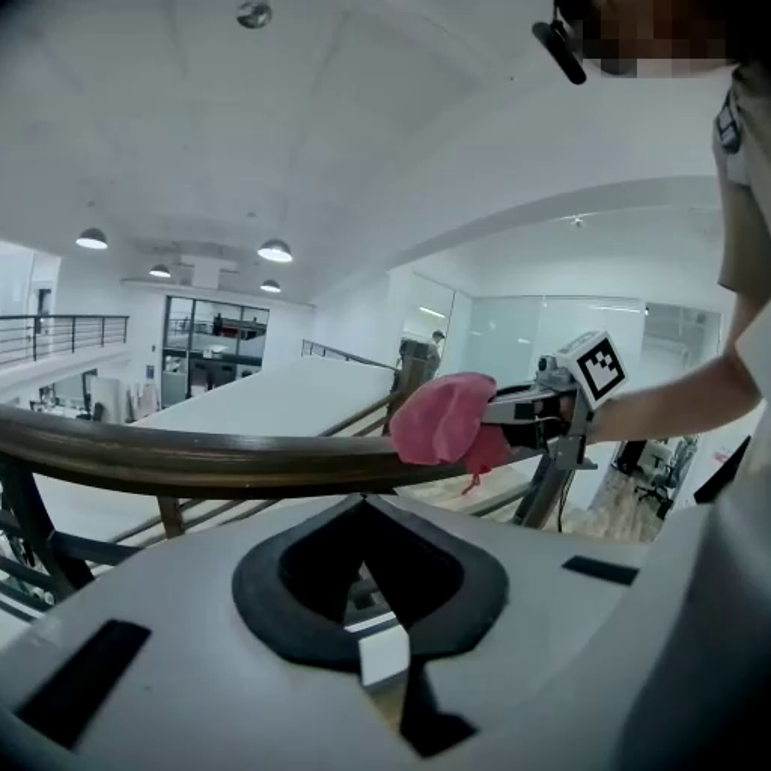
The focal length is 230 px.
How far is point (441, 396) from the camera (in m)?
0.250
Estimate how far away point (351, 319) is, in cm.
431.3
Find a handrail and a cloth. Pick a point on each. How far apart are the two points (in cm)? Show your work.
Handrail: pixel (237, 467), depth: about 25.3 cm
Cloth: pixel (438, 426), depth: about 23.9 cm
Gap in the image plane: about 24.5 cm
Depth gap = 25.3 - 23.9 = 1.4 cm
Distance = sqrt(gap in the image plane^2 + depth gap^2) = sqrt(24.5^2 + 1.4^2) = 24.5 cm
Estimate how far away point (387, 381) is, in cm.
220.6
